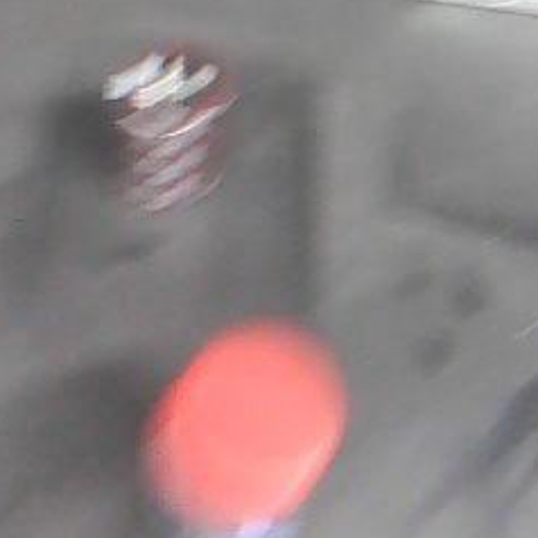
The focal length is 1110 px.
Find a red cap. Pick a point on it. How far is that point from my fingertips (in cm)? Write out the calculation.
Where the fingertips would meet: pixel (181, 414), depth ~ 12.0 cm
Red cap: pixel (245, 432), depth ~ 25.4 cm
Forward = object depth - fingertip depth = 25.4 - 12.0 = 13.4 cm
Right of the fingertips ~ 1.5 cm
Down from the fingertips ~ 3.8 cm
Distance = sqrt(forward**2 + right**2 + down**2) = sqrt(13.4**2 + 1.5**2 + 3.8**2) = 14.0 cm
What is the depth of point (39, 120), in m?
0.391
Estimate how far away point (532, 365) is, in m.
0.350
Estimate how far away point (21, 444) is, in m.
0.326
